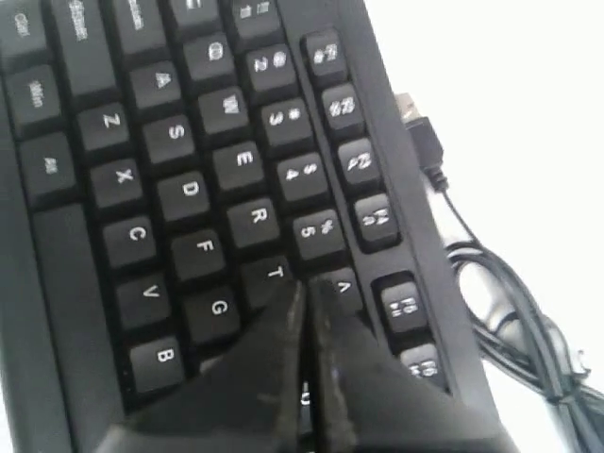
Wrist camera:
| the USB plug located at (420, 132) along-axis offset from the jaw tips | 6.7 cm |
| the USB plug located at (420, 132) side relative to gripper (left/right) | Right |
